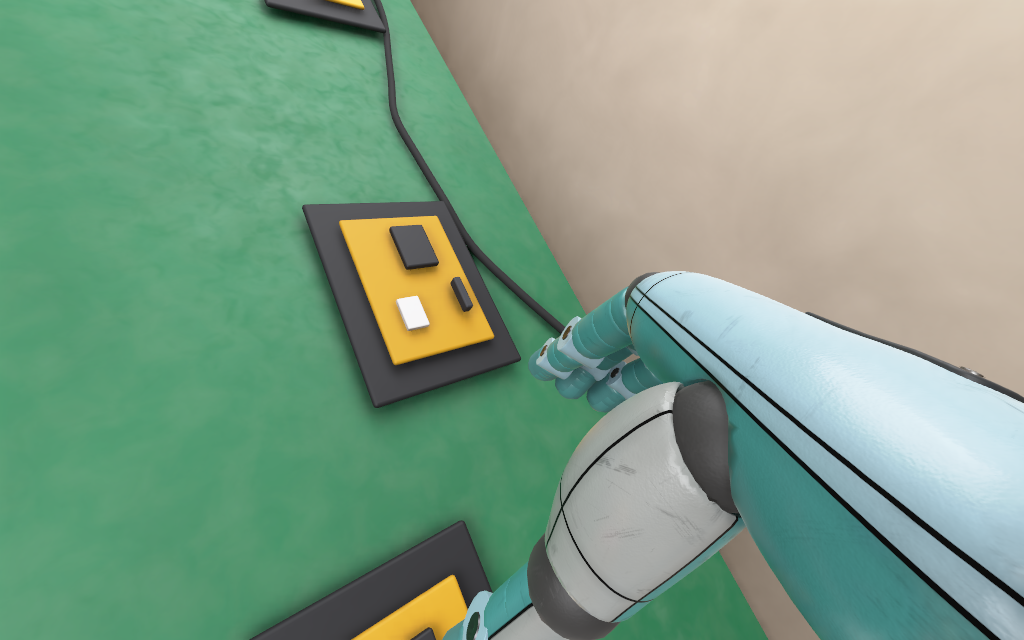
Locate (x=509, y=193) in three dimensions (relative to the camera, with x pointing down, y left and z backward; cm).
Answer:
(-24.9, 0.5, -80.3)

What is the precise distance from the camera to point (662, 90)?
4.385 feet

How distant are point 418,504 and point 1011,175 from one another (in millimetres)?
1265

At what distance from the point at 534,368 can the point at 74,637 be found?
1.330 ft

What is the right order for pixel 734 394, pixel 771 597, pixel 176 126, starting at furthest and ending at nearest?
pixel 771 597 → pixel 176 126 → pixel 734 394

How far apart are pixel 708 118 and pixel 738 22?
241mm

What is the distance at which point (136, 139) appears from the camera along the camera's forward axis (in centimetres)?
50.9

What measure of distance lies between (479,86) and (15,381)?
6.980ft

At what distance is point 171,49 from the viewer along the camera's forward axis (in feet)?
1.96

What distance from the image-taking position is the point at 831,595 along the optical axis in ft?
0.17

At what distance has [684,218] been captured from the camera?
1.36 m

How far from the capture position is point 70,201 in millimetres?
442

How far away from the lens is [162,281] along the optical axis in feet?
1.46

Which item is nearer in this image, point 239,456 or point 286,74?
point 239,456

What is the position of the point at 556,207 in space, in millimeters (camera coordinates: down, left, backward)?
(-500, -198, -1811)

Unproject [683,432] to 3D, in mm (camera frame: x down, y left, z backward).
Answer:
(22, -34, -81)

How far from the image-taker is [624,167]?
150.3 centimetres

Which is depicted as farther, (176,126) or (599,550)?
(176,126)

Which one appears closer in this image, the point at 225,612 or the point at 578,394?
the point at 578,394

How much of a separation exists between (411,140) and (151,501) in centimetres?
61.9

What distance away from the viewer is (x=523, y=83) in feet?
5.97

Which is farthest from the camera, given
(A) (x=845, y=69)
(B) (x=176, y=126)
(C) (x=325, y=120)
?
(A) (x=845, y=69)

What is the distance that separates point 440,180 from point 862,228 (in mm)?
1037
